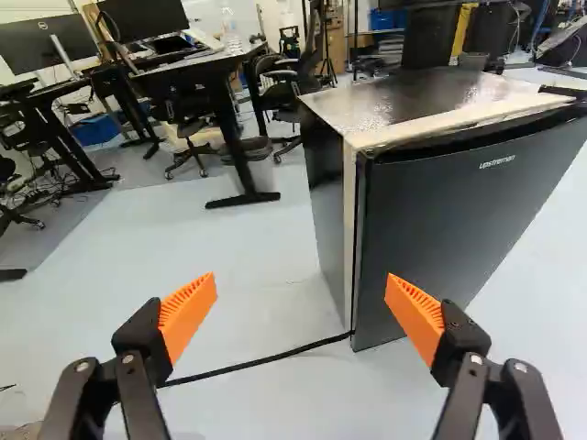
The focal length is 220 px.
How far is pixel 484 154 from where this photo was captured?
342 millimetres

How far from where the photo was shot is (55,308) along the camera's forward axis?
3.875ft

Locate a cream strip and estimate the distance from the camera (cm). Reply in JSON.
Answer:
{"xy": [348, 230], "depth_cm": 46.7}

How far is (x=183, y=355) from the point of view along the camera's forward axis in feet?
2.99

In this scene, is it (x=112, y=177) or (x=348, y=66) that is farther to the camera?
(x=348, y=66)

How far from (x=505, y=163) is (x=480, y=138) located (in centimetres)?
8.6

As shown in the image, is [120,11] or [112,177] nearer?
[120,11]

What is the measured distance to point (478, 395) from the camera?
8.8cm

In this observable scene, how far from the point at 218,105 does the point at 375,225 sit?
3.564 feet

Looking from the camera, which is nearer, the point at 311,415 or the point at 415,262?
the point at 415,262

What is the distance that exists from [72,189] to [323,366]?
3.06 metres

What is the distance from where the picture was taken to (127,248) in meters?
1.46

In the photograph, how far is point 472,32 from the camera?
3269 mm

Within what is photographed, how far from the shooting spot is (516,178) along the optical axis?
401 mm

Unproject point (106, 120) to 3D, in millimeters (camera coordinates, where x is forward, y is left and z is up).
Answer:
(3439, 3154, 1754)

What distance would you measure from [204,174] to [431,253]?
2.06 m

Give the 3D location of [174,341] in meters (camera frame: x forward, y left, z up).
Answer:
(0.124, 0.073, -0.064)

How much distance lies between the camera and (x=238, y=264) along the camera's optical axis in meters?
1.23
